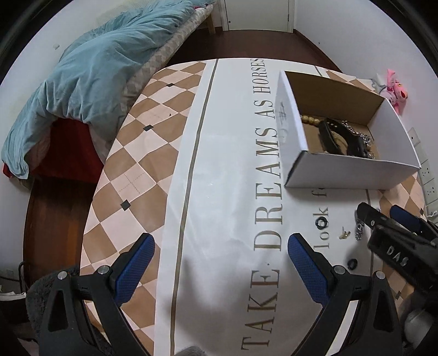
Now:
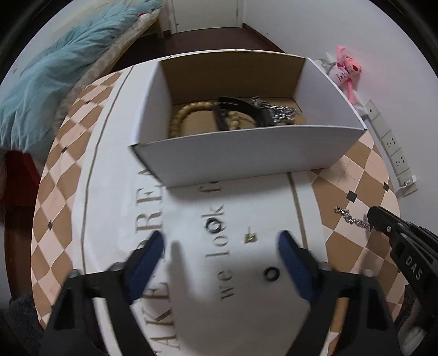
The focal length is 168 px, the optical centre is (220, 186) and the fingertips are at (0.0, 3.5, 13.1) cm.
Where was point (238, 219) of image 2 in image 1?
[336, 220]
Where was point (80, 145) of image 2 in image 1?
[172, 127]
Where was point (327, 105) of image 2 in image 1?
[396, 141]
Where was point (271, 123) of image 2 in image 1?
[365, 150]
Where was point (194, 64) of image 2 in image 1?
[303, 82]
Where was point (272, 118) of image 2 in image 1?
[363, 145]
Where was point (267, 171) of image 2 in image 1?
[357, 186]
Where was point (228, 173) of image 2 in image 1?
[336, 183]
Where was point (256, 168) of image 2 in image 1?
[353, 183]
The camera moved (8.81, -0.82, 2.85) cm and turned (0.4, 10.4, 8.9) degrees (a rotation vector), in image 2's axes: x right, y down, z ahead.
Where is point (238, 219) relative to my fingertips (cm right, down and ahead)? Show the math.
In image 1: (336, 220)
Lens distortion: too large to triangulate
Estimated depth ≈ 14.2 cm
Right of the camera = (x - centre x) * depth / focal length = (238 - 220) * 14.2 / 168 = 1.5 cm
Down from the camera = (y - centre y) * depth / focal length = (219 - 186) * 14.2 / 168 = 2.8 cm
From the fingertips = (right, down, depth) - fingertips = (1.5, 2.8, 14.2) - (0.0, 3.5, 13.1) = (1.5, -0.7, 1.1) cm
Between the fingers? maybe
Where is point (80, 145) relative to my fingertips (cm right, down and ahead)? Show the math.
In image 1: (172, 127)
Lens distortion: too large to triangulate
Estimated depth ≈ 18.1 cm
Right of the camera ≈ -20.7 cm
Down from the camera ≈ -6.1 cm
From the fingertips = (right, down, depth) - fingertips = (-20.7, -6.1, 18.1) - (0.0, 3.5, 13.1) = (-20.7, -9.6, 5.0) cm
Between the fingers? no
